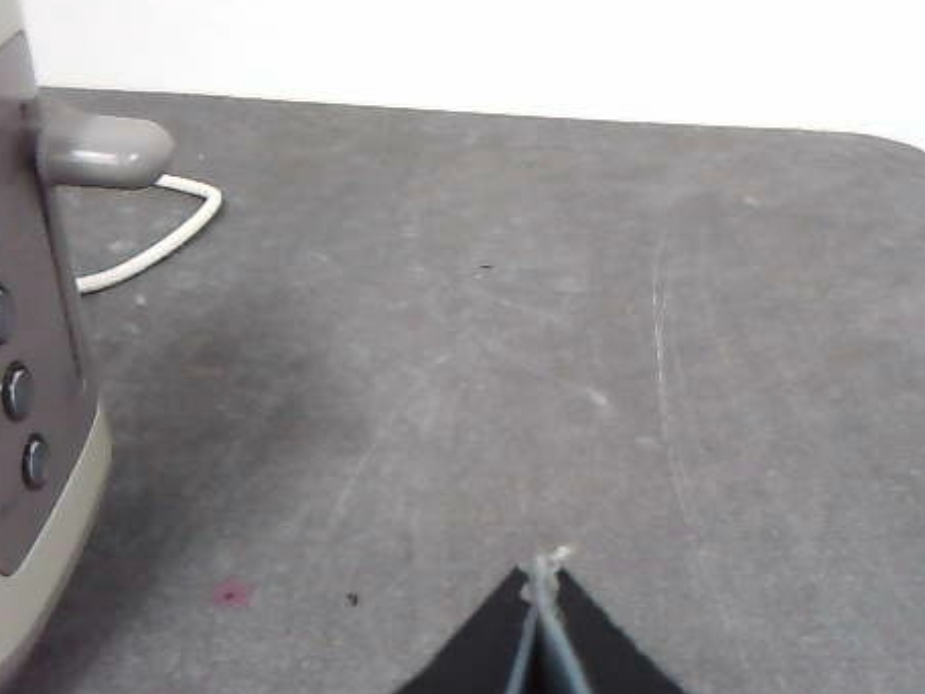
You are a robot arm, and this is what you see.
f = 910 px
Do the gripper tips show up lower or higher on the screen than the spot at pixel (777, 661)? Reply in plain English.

In the photo, the gripper tips appear higher than the spot at pixel (777, 661).

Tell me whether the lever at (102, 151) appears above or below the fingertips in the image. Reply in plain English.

The lever at (102, 151) appears above the fingertips in the image.

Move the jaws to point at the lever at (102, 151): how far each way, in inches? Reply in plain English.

Move 4.3 inches to the left and 2.0 inches up to align with the lever at (102, 151).

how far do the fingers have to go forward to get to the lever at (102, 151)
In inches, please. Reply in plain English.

It's 4.6 inches.

